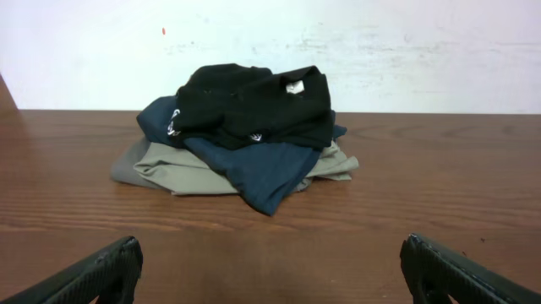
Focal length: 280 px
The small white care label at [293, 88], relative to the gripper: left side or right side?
right
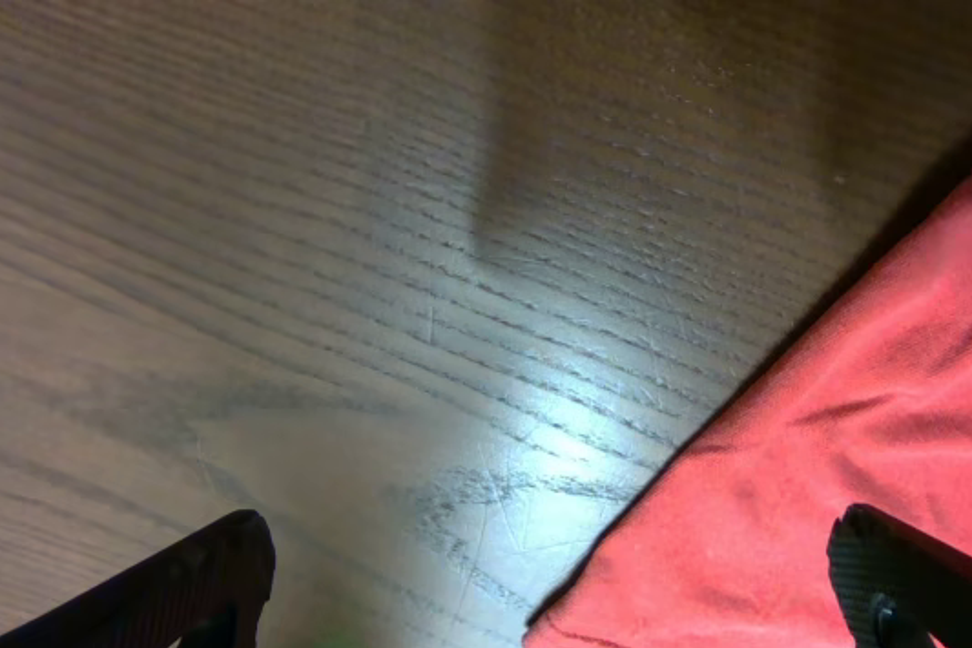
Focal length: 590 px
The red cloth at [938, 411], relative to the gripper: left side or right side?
right
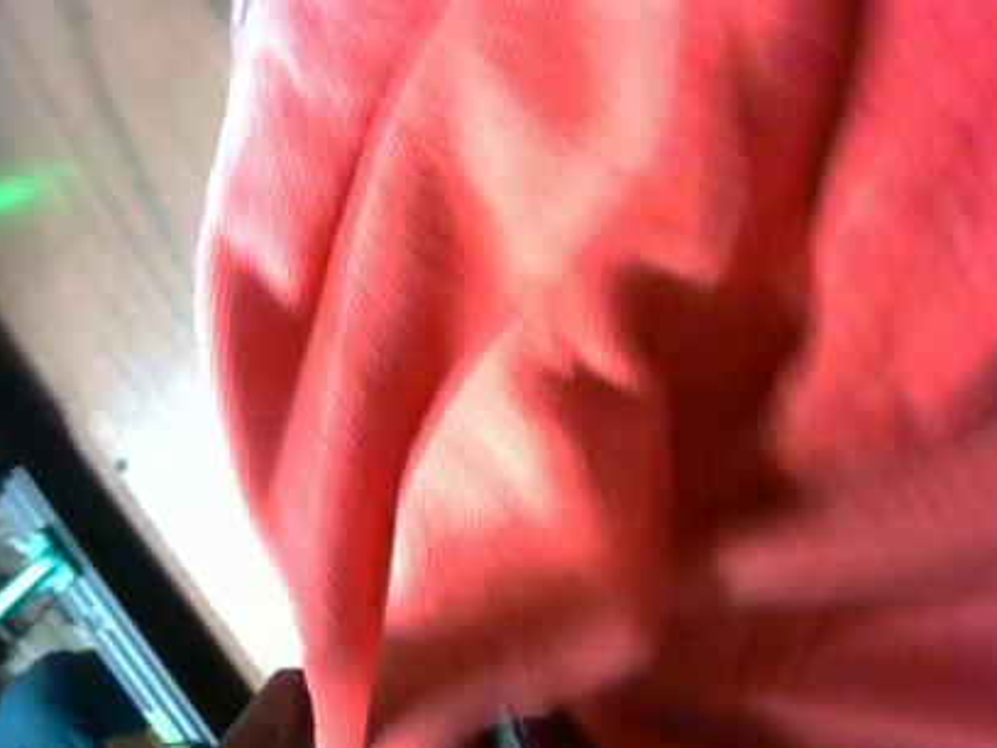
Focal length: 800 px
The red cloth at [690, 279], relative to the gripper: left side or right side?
right
